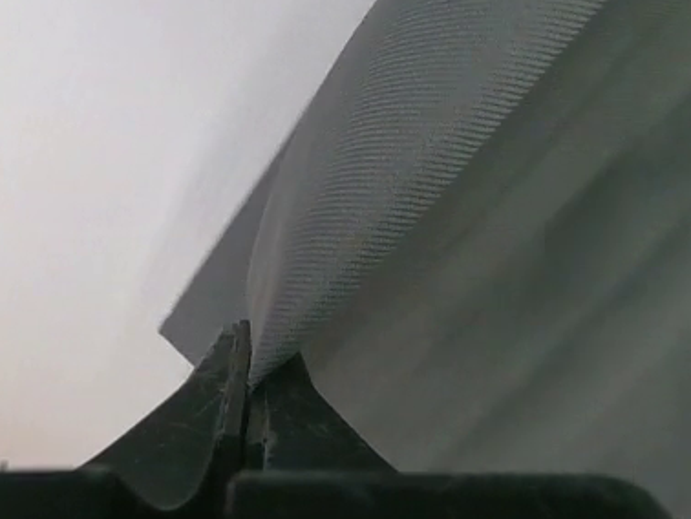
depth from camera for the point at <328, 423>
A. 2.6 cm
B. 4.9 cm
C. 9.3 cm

C. 9.3 cm

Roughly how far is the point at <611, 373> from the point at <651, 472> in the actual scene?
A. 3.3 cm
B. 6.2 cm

A. 3.3 cm

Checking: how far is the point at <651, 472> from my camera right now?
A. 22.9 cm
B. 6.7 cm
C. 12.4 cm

A. 22.9 cm

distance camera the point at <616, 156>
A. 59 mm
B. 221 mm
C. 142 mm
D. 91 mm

B. 221 mm

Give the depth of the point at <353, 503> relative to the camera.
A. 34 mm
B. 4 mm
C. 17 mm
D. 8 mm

A. 34 mm

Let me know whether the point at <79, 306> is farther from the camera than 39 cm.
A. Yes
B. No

B. No

